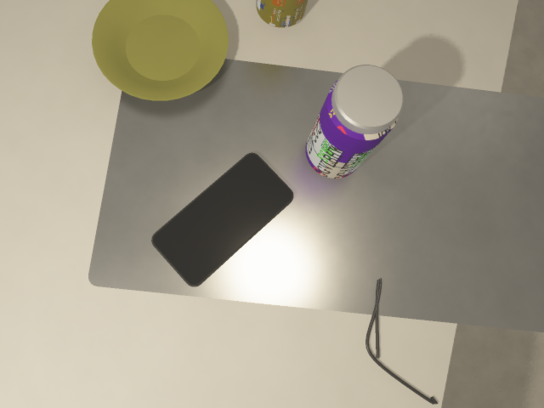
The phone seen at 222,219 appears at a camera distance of 515 mm.
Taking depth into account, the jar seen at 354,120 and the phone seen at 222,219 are 189 mm apart.
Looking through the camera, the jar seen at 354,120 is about 405 mm away.
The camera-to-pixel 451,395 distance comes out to 1285 mm.
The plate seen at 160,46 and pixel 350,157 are 273 mm apart.
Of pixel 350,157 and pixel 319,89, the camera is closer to pixel 350,157.
